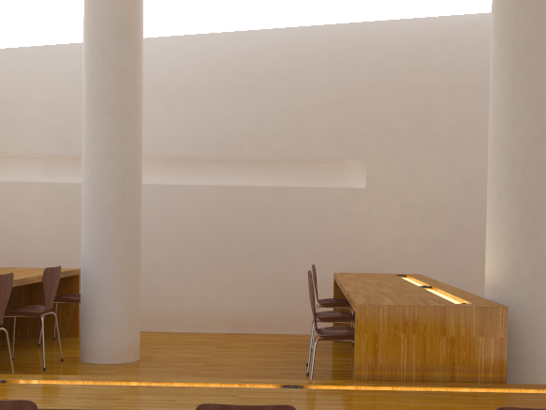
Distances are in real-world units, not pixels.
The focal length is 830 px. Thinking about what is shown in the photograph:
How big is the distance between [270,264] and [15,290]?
228cm

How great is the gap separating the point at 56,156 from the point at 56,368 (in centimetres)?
291

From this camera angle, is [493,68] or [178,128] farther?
[178,128]

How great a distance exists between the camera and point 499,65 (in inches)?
183

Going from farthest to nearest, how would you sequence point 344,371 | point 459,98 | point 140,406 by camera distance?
point 459,98 → point 344,371 → point 140,406

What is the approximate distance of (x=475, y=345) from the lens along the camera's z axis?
4073 millimetres

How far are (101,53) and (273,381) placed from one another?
9.82 ft

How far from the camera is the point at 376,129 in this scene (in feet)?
25.5

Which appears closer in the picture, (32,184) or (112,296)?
(112,296)

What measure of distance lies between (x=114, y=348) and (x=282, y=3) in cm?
377

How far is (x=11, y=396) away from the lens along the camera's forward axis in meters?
3.59

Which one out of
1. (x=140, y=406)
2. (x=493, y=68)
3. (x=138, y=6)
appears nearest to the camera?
(x=140, y=406)

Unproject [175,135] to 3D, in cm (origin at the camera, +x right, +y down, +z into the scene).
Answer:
(-91, -64, 785)

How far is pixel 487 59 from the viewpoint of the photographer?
7760mm

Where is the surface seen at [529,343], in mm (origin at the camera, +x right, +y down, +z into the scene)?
(1410, 760, 4480)

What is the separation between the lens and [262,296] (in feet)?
25.5

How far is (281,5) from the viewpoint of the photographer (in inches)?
314

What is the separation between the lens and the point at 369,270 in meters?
7.74

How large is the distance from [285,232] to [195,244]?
0.85 m

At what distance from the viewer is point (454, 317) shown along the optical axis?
4.08 metres

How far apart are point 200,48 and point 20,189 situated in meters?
2.15

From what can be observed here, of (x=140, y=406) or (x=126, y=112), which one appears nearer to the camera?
(x=140, y=406)

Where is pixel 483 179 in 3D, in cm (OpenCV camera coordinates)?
(197, -24, 773)
